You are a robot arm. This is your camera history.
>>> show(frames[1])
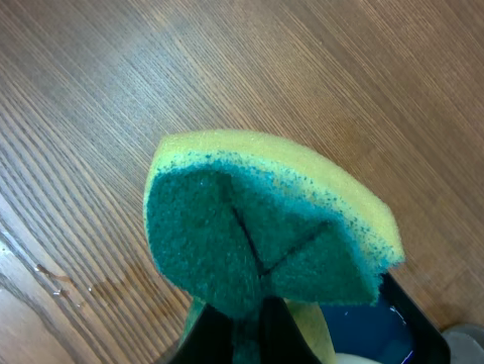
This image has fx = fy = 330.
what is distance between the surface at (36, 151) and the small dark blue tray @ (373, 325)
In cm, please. Best guess: 34.5 cm.
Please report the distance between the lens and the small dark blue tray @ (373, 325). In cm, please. Somewhere near 31.2 cm.
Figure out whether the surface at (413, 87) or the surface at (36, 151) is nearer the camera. The surface at (36, 151) is closest.
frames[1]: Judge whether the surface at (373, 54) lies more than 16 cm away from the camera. yes
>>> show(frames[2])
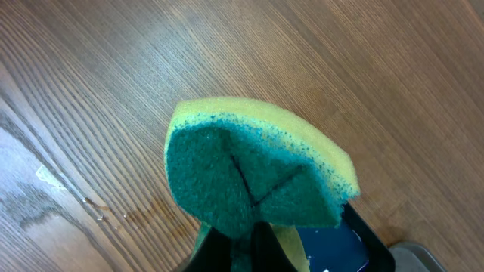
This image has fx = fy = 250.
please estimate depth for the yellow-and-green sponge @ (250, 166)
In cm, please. Roughly 7.4 cm from the viewpoint.
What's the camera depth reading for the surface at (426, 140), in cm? 35.0 cm from the camera.
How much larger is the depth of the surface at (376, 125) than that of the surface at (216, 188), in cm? About 26.3 cm.
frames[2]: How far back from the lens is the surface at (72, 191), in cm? Depth: 27.0 cm.
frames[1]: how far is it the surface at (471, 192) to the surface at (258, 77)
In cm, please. About 25.6 cm apart.
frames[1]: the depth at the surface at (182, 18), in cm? Roughly 30.2 cm.
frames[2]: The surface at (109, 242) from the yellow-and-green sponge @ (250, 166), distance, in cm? approx 27.4 cm
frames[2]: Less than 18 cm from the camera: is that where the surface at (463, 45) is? no
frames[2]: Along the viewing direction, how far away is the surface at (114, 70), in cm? Somewhere near 28.2 cm.
